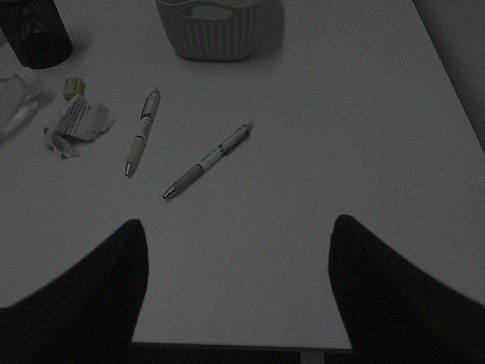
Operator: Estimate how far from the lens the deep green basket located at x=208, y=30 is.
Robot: The distance between the lens and the deep green basket located at x=208, y=30 is 48.3 centimetres.
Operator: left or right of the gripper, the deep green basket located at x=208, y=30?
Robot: For alignment with the deep green basket located at x=208, y=30, the direction of travel is left.
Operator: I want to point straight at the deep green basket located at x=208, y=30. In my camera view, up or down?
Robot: From the wrist cam's viewpoint, getting the tool on the deep green basket located at x=208, y=30 means going up.
